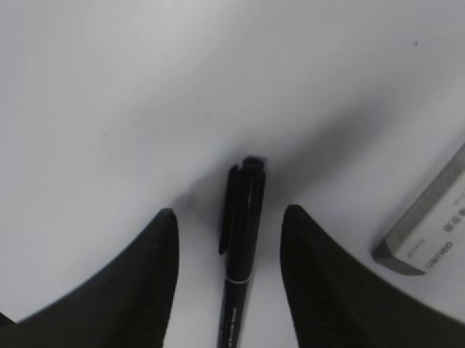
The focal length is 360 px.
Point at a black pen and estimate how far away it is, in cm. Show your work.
Pixel: (243, 239)
Edge pixels: (218, 249), (254, 254)
Apparent span = sqrt((254 - 218)^2 + (254 - 249)^2) = 36 px
Physical span ≈ 1.4 cm
Distance from the camera = focal length * physical span / apparent span = 360 * 1.4 / 36 = 14.0 cm
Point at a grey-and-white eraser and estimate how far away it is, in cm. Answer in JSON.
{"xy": [429, 225], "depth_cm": 11.7}
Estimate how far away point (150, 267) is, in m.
0.09
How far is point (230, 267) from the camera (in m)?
0.14
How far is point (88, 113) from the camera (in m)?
0.12
